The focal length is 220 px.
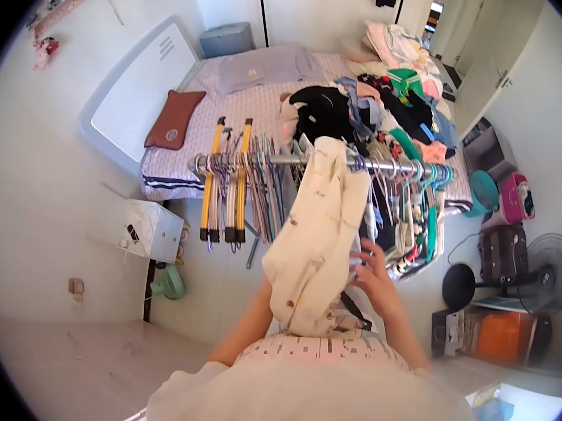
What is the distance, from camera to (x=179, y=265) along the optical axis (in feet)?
4.531

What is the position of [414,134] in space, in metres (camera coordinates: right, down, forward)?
(0.696, -0.404, 0.928)

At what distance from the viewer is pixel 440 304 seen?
1015mm

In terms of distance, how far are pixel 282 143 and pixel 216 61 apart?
968mm

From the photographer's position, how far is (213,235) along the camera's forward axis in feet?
1.940

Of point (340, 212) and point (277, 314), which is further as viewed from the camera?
point (340, 212)

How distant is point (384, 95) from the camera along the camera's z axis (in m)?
0.957

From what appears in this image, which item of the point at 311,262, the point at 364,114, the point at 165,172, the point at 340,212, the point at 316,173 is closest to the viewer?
the point at 311,262

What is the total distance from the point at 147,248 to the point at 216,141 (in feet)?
2.604

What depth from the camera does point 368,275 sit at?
0.331 metres

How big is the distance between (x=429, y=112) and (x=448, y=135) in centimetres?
19.5

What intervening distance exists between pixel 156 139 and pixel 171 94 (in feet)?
1.193

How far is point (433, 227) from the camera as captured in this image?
1.701 ft

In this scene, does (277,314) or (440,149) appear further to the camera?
(440,149)

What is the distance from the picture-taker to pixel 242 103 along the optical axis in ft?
3.800

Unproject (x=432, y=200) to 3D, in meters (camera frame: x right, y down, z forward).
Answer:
(0.434, -0.029, 0.511)

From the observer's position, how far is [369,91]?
87.2 centimetres

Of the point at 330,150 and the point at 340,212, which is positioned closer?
the point at 340,212

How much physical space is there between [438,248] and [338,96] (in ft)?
2.572

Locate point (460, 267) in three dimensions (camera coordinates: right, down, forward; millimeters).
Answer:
(1323, 423, 1153)

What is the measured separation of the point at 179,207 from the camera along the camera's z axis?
152.0 centimetres

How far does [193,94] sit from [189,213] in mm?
798

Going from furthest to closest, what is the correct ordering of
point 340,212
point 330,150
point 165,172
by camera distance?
1. point 165,172
2. point 330,150
3. point 340,212
